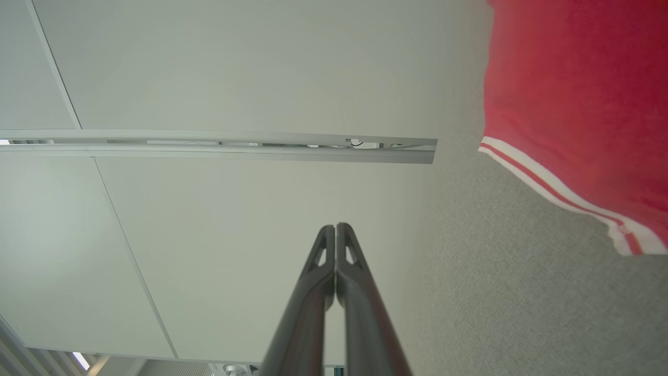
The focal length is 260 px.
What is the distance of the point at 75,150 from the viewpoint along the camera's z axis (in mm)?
758

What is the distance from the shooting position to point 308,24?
0.584 m

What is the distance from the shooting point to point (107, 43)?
62.3 centimetres

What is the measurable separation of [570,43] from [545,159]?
0.184 ft

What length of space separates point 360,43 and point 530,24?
0.556 meters

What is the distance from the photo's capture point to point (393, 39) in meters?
0.590

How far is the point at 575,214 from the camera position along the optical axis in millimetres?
158

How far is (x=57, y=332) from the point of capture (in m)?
1.198

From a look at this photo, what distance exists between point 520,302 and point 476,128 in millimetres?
180

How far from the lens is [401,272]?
0.913 m

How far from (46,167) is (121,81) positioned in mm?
433

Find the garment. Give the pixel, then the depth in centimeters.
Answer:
(574,93), 11.5 centimeters

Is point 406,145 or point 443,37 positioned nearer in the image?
point 443,37

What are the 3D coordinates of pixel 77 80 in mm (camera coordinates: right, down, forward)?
(-702, -351, 667)

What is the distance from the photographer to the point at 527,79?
0.454 ft

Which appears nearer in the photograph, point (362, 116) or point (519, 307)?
point (519, 307)

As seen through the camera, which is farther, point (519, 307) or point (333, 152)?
point (333, 152)

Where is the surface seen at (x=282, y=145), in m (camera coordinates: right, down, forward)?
(-0.152, -0.182, 0.747)
